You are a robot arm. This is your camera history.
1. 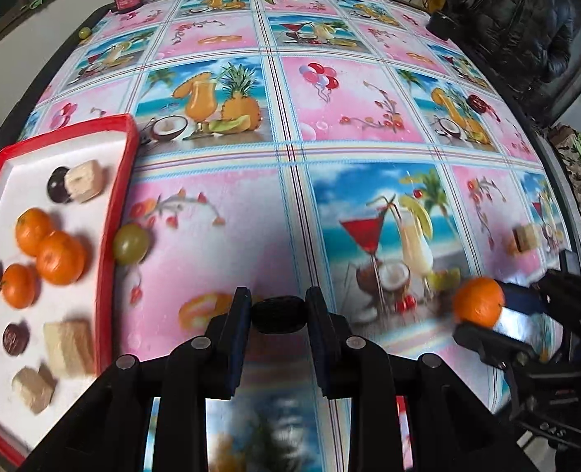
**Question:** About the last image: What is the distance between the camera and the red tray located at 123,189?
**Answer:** 5.4in

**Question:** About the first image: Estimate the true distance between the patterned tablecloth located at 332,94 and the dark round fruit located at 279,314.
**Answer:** 8.0in

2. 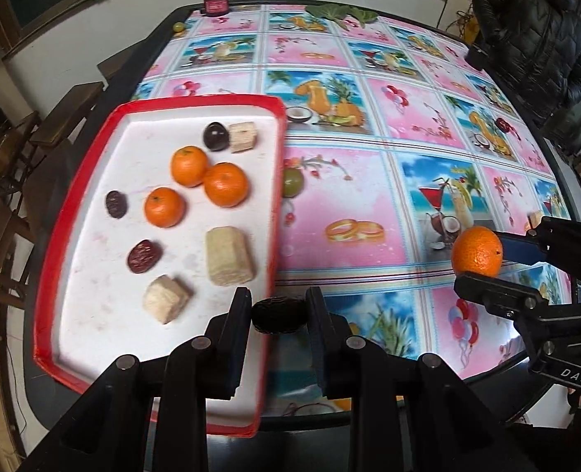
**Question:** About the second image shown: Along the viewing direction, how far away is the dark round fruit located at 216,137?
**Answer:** 8.5in

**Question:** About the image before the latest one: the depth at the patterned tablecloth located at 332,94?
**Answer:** 8.4in

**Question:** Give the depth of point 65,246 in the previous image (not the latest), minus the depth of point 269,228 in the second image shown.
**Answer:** -3.9in

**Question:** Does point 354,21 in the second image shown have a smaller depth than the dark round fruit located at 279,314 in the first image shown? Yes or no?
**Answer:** no

